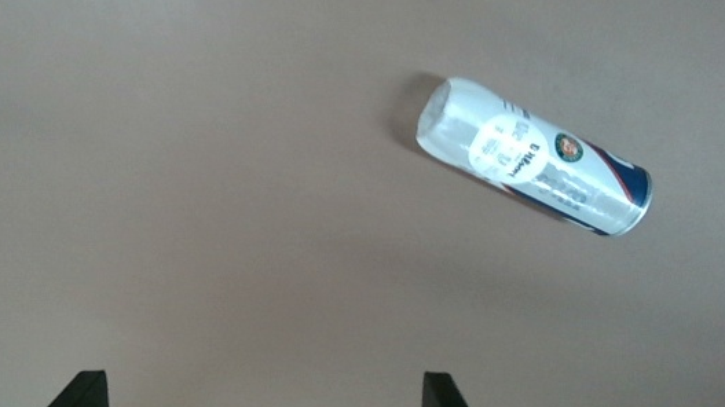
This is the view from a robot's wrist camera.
I'm curious how wide the can is.
About 6.9 cm.
Give me a length estimate for the can.
About 21.7 cm.
Please report the distance between the lens and the can.
About 46.1 cm.
